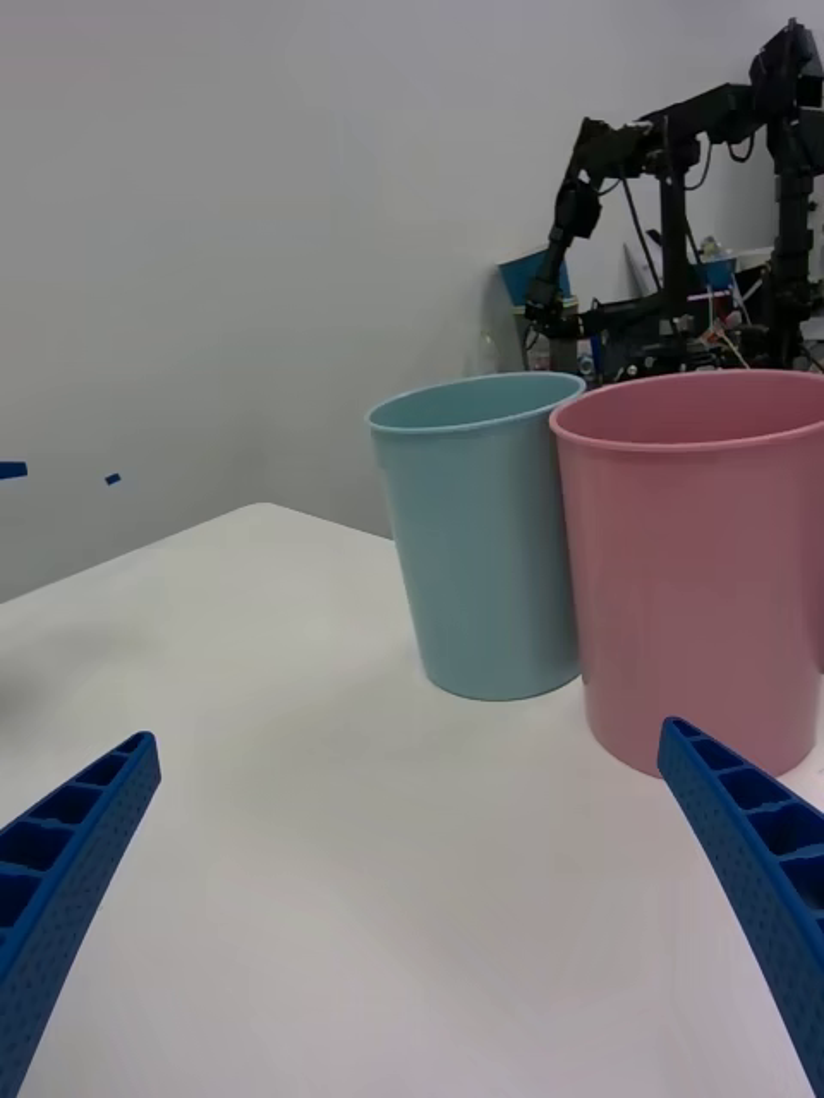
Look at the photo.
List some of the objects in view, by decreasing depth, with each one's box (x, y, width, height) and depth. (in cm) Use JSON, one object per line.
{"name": "light blue plastic bin", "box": [367, 372, 217, 328], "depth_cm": 44.0}
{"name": "pink plastic bin", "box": [551, 371, 273, 403], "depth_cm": 33.2}

